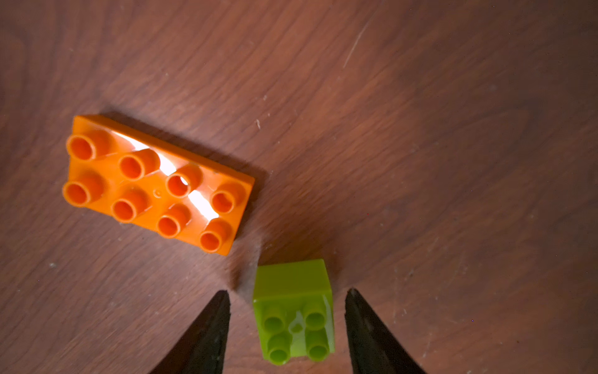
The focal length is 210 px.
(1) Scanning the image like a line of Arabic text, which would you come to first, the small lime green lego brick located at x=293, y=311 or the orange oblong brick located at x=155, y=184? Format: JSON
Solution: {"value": "the small lime green lego brick"}
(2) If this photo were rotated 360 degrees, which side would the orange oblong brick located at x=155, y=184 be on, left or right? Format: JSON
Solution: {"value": "left"}
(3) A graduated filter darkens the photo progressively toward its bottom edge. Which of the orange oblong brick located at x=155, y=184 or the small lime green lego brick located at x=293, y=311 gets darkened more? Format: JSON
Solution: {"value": "the small lime green lego brick"}
